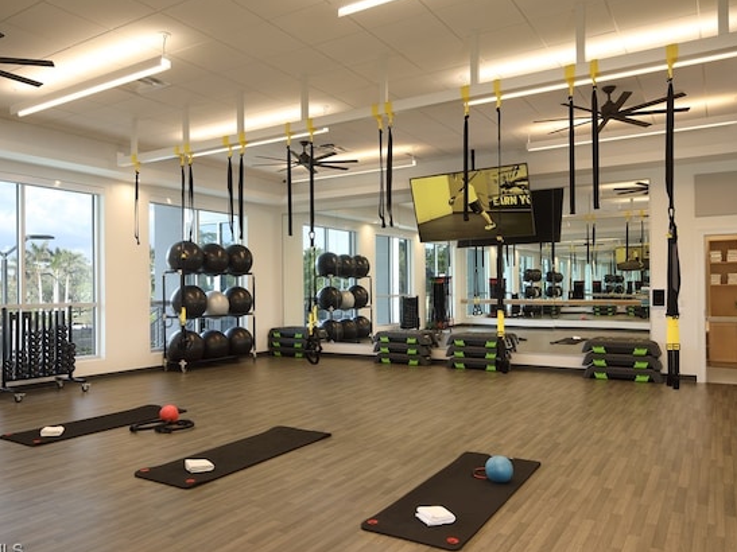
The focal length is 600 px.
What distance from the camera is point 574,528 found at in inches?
118

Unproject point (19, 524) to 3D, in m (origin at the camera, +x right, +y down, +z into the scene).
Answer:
(-1.81, 1.29, 3.08)

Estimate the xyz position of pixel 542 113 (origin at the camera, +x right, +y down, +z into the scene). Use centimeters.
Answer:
(201, -188, 690)

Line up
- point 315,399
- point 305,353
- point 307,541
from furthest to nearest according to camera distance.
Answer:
point 305,353, point 315,399, point 307,541

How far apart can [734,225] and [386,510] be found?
6220 mm

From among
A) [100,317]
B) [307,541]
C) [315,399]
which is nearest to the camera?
[307,541]

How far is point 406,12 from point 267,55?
141 centimetres

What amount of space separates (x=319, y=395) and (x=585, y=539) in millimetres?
4215

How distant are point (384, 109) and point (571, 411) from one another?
336 cm

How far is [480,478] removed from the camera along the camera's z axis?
377 centimetres

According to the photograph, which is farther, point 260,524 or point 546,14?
point 546,14

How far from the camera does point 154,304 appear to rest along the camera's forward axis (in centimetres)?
911

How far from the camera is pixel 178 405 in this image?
622cm

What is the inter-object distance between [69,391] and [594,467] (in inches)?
235

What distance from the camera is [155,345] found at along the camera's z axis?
30.1 feet

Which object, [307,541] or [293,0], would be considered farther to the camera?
[293,0]

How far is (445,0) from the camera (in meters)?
4.19

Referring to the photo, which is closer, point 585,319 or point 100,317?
point 100,317

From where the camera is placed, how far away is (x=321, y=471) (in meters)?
3.96

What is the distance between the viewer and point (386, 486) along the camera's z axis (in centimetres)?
367

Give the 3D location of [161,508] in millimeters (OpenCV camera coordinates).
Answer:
(-1150, 1286, 3299)

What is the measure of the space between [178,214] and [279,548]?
25.2ft

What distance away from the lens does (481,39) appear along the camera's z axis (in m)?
4.90
